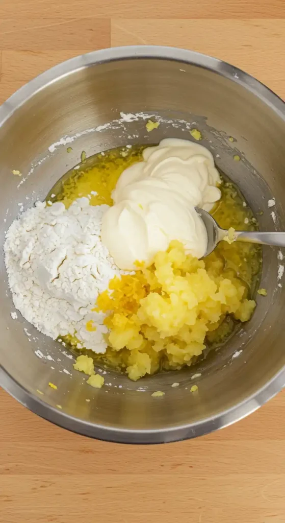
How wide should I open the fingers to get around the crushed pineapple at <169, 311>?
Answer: 100 millimeters
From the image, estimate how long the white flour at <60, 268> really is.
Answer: 107 millimeters
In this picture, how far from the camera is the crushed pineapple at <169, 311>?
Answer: 465 millimeters
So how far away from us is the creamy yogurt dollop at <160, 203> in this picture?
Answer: 490 millimeters
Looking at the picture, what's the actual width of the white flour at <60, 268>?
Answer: 76 millimeters
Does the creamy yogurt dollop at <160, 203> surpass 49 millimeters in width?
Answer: yep
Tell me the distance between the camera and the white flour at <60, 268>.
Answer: 489 millimeters
